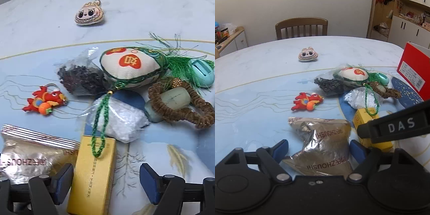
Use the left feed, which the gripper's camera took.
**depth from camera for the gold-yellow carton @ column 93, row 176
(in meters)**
0.145

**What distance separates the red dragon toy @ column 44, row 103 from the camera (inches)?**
8.6

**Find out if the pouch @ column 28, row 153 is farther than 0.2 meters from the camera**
No

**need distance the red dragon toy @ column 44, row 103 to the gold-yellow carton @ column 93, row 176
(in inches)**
4.6

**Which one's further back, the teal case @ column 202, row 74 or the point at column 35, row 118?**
point at column 35, row 118

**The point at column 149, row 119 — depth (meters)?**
0.196

